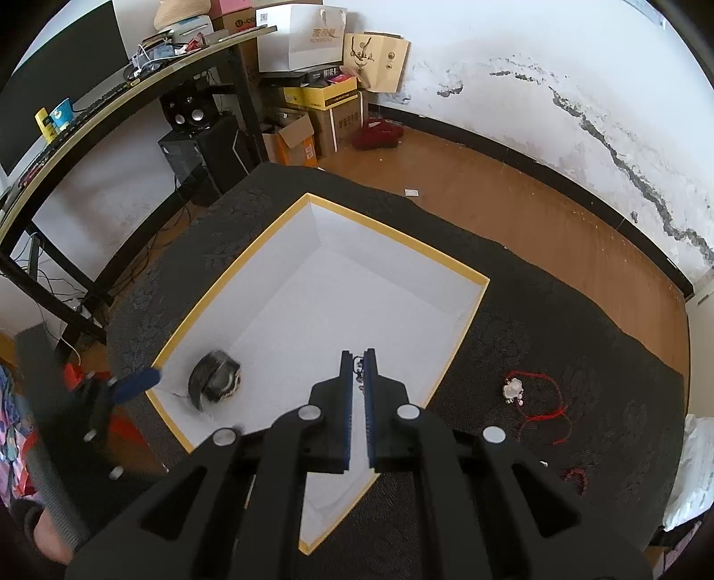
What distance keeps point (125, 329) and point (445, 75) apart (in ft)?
5.277

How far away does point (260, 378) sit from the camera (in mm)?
320

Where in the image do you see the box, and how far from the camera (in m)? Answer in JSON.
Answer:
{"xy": [249, 268], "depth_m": 0.303}

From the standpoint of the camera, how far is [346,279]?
38.3cm

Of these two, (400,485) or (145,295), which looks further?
(145,295)

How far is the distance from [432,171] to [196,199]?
116.5 cm

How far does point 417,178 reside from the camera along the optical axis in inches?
46.15

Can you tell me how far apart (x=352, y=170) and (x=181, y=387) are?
1.182 metres

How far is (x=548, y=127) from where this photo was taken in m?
0.915

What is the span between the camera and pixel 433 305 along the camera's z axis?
13.76 inches

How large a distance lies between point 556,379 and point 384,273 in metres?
0.293

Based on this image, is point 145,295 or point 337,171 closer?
point 145,295

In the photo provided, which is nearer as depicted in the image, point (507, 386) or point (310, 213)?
point (507, 386)

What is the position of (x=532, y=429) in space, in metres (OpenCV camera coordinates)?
(0.225, 0.177, 0.270)

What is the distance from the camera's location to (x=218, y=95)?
2.585 ft

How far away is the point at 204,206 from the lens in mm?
1135

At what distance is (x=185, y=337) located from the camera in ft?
0.838

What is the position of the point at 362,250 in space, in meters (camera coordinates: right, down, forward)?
(0.004, -0.056, 0.357)

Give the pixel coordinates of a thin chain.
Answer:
(358, 364)
